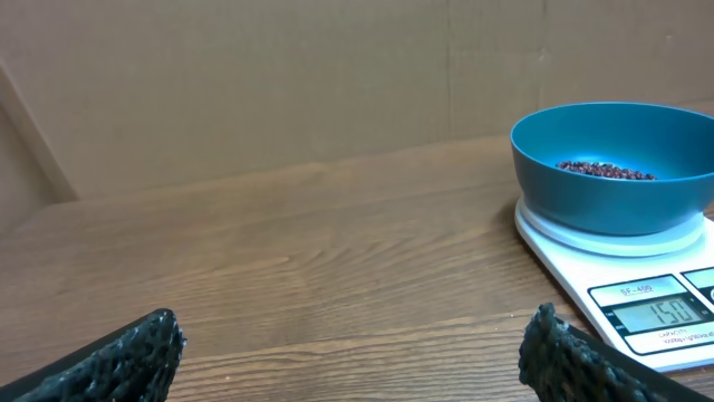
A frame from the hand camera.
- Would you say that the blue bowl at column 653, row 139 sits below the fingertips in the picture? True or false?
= false
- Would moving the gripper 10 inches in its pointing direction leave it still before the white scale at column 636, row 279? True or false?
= false
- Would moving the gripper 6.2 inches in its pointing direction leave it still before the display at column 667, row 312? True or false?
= false
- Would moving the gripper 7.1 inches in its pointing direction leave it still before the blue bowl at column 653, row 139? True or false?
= true
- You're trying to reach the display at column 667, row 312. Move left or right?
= right
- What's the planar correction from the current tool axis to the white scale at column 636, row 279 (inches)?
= right 8.4; down 4.0
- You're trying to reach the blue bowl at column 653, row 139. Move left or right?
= right
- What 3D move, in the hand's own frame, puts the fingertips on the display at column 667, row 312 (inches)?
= right 8.7; down 4.3; forward 4.9
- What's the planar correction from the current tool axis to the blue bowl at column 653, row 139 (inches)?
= right 11.4; down 1.0
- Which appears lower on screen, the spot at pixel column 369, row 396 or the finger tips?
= the spot at pixel column 369, row 396
